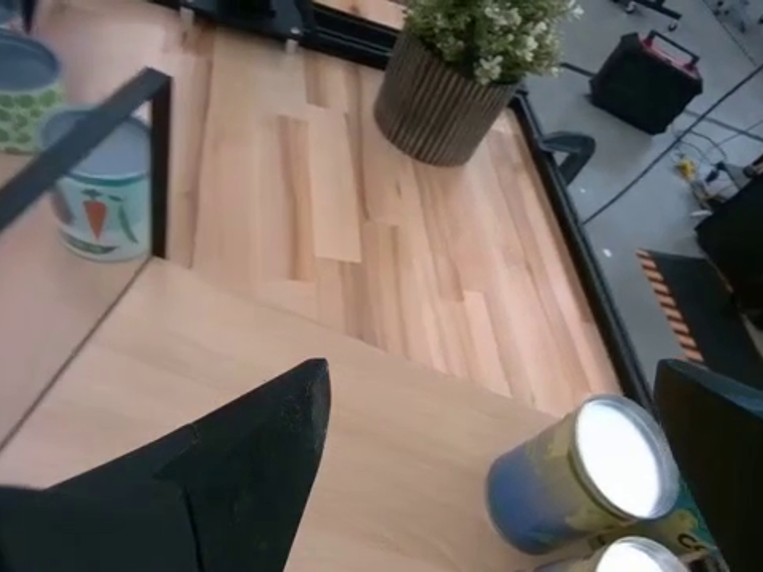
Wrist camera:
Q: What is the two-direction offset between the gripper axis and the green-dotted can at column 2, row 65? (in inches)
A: left by 12.4 inches / up by 3.0 inches
